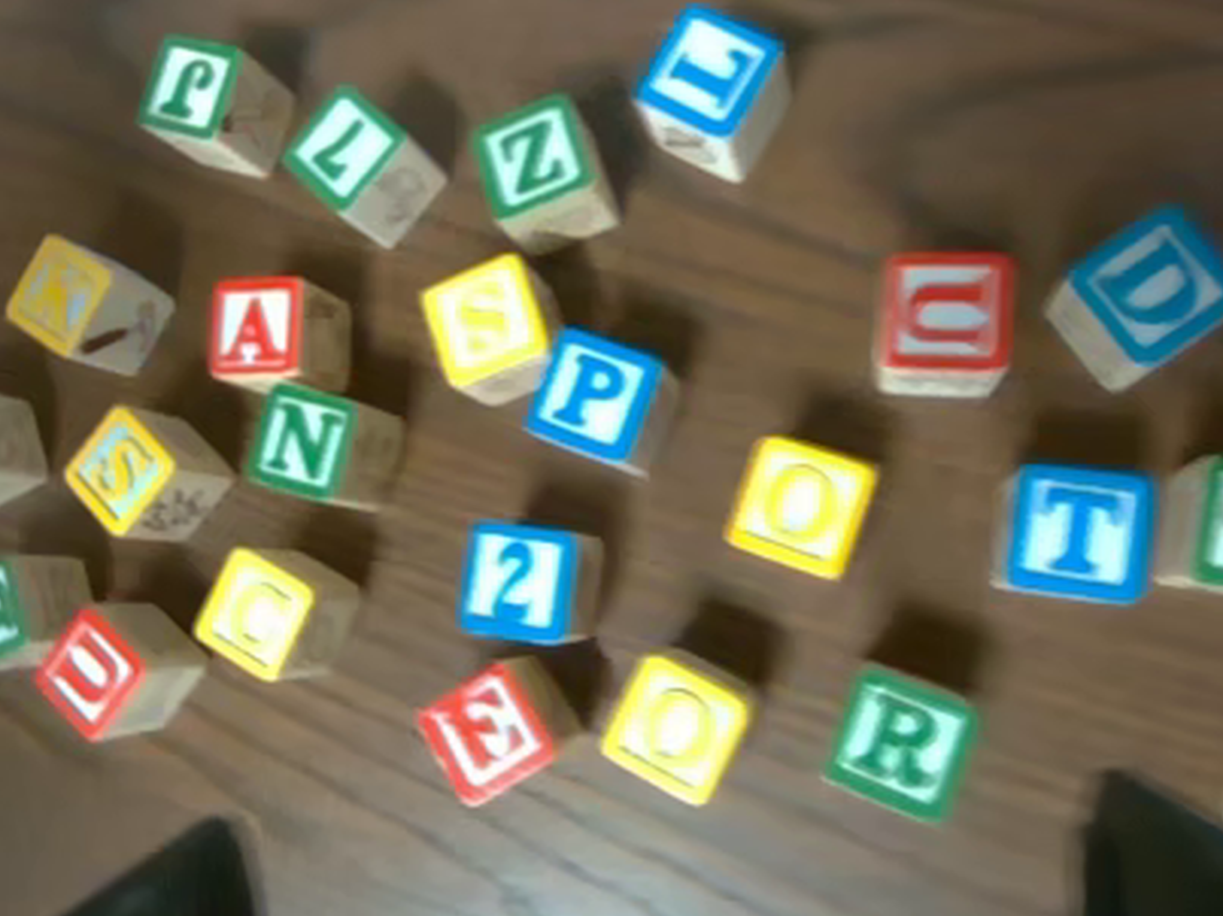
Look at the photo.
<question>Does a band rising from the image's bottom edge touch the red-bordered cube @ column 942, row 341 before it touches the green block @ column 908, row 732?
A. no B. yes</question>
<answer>A. no</answer>
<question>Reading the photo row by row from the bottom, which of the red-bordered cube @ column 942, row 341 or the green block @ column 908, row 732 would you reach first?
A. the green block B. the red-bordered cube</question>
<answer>A. the green block</answer>
